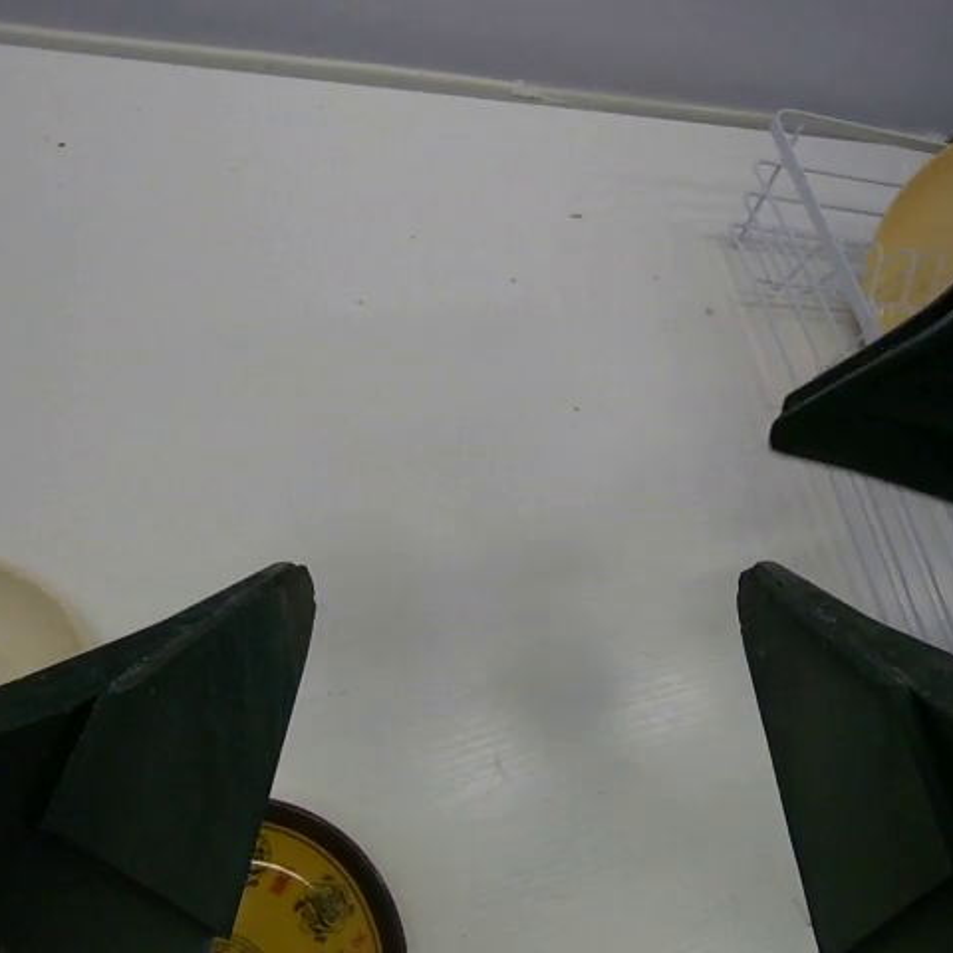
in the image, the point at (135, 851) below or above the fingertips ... below
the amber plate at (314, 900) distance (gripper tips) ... 25.0 cm
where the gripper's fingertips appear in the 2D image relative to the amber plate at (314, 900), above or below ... above
